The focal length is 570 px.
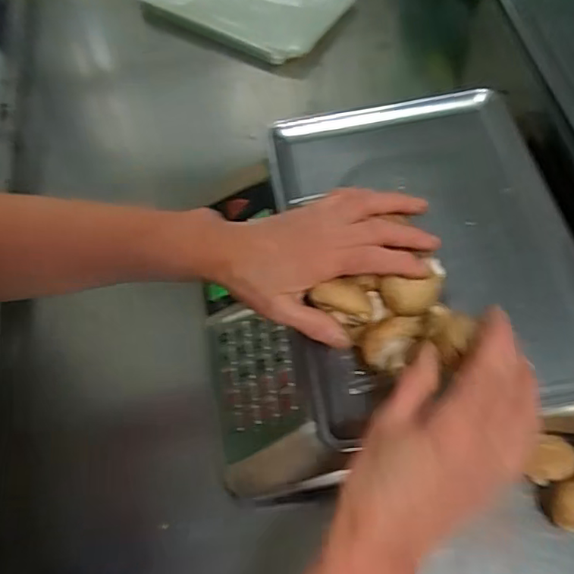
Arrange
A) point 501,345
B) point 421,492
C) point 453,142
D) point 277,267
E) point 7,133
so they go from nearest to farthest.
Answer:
1. point 421,492
2. point 501,345
3. point 277,267
4. point 453,142
5. point 7,133

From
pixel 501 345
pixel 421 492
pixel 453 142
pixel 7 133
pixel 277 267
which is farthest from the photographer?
pixel 7 133

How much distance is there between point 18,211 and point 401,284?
0.283m

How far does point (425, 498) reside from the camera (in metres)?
0.297

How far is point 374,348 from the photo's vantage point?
407 millimetres

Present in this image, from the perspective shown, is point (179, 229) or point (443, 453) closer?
point (443, 453)

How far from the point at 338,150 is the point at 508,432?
1.174 ft

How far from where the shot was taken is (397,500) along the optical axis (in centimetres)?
29.7

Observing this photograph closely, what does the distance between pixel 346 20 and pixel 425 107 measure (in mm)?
373

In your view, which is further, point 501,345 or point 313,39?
point 313,39

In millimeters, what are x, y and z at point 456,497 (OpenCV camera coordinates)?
(91, 112, 298)

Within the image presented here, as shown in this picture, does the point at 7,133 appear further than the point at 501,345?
Yes

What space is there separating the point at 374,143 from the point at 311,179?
7.6cm

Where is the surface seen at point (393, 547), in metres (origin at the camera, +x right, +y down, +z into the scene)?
(0.057, 0.136, 0.293)

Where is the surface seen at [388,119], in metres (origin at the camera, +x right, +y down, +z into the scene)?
(0.107, -0.175, 0.585)

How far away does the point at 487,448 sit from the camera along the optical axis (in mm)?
306

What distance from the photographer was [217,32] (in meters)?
0.885

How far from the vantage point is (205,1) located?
954 mm

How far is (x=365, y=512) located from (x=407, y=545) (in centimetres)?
2.7

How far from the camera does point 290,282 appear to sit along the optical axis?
0.411 metres

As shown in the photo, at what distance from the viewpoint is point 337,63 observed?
2.762 ft

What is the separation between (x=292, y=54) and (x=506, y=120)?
37.4 centimetres

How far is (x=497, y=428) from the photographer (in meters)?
0.311
